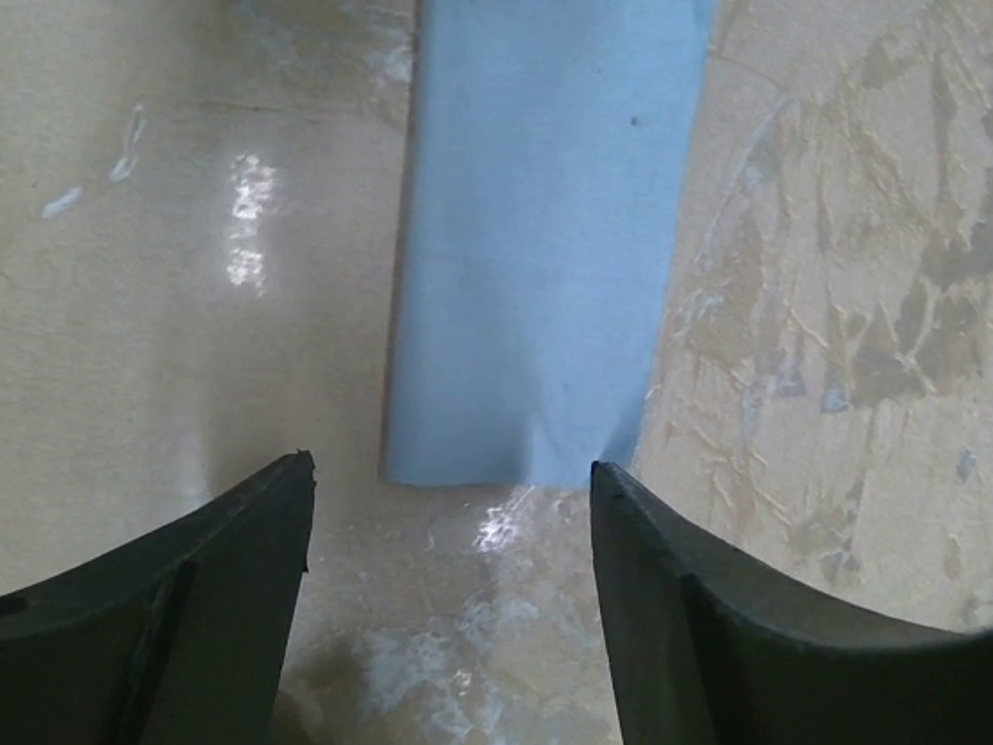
Euclidean distance, fingertips → the light blue cloth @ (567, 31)?
(A) 0.067 m
(B) 0.027 m
(C) 0.107 m
(D) 0.042 m
Answer: C
